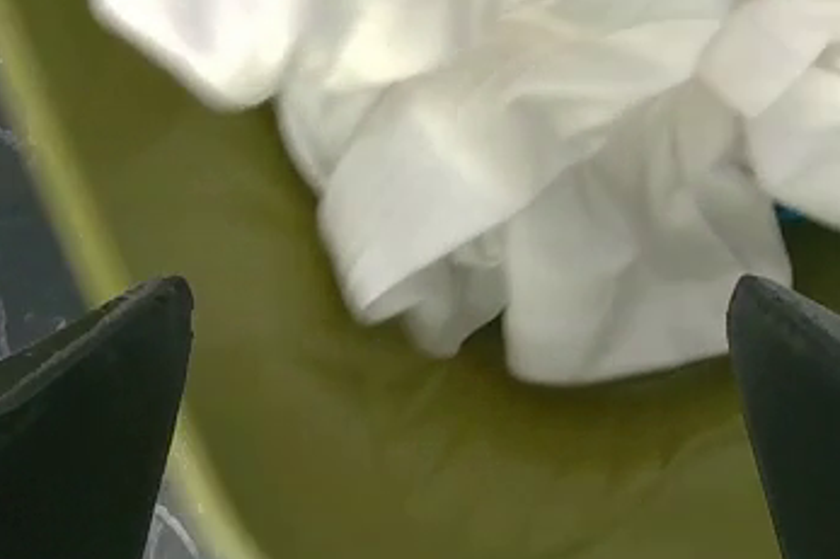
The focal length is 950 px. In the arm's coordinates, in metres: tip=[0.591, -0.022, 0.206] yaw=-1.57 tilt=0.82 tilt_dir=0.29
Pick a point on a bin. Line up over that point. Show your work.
Bin: at (482, 555)
Spot straight below the gripper: (595, 199)
Error right in the image ≈ -0.014 m
Error up in the image ≈ -0.077 m
Image right, in the arm's axes = (cos(yaw), sin(yaw)) = (cos(-1.57), sin(-1.57)) = (0.001, -1.000)
Image up, in the arm's axes = (-sin(yaw), cos(yaw)) = (1.000, 0.001)
Move = error right * image right + error up * image up = -0.014 * (0.001, -1.000) + (-0.077) * (1.000, 0.001) = (-0.077, 0.014) m
Goal = tip + move = (0.591, -0.022) + (-0.077, 0.014) = (0.514, -0.008) m
Length of the move = sqrt((-0.077)^2 + 0.014^2) = 0.078 m
Already lined up (within 0.02 m)? 0.078 >= 0.02, so no
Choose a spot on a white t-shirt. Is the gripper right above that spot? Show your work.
White t-shirt: at (531, 20)
Spot straight below the gripper: (595, 199)
Error right in the image ≈ -0.005 m
Error up in the image ≈ 0.048 m
Image right, in the arm's axes = (cos(yaw), sin(yaw)) = (cos(-1.57), sin(-1.57)) = (0.001, -1.000)
Image up, in the arm's axes = (-sin(yaw), cos(yaw)) = (1.000, 0.001)
Move = error right * image right + error up * image up = -0.005 * (0.001, -1.000) + 0.048 * (1.000, 0.001) = (0.048, 0.005) m
Goal = tip + move = (0.591, -0.022) + (0.048, 0.005) = (0.639, -0.017) m
Length of the move = sqrt(0.048^2 + 0.005^2) = 0.048 m
Lined up (within 0.02 m)? 0.048 >= 0.02, so no
